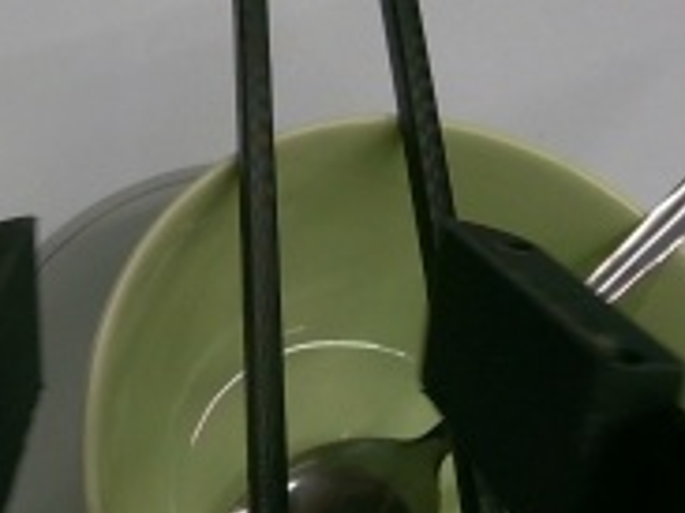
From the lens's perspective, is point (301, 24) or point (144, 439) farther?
point (301, 24)

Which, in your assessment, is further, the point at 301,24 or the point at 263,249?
the point at 301,24

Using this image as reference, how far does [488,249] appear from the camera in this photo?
9.6 centimetres

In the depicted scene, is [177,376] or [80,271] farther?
[80,271]

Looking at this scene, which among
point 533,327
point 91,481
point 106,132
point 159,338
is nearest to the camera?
point 533,327

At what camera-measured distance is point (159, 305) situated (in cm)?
14.0

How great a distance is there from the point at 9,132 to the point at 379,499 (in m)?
0.13

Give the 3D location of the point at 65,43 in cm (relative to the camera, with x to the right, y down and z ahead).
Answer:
(-8.0, -6.2, 22.4)

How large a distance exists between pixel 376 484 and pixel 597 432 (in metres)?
0.09

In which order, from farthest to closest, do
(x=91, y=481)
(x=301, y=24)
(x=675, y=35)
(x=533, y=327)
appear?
(x=675, y=35) > (x=301, y=24) > (x=91, y=481) > (x=533, y=327)

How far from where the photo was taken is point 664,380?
0.257ft

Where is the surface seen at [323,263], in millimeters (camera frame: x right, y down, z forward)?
(-5, 2, 176)

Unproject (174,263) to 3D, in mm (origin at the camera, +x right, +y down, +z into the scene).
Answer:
(-30, 1, 140)

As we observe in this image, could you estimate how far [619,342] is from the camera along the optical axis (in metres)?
0.08

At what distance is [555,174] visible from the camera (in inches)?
6.63

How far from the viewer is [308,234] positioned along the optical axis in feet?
0.55

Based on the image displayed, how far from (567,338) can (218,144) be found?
0.526ft

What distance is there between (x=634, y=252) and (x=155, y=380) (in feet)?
0.30

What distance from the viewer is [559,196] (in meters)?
0.17

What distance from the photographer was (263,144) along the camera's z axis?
139 mm

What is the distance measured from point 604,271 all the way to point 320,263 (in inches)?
2.12

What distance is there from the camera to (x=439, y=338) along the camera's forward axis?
0.10 m

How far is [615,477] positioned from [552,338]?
1.3 centimetres
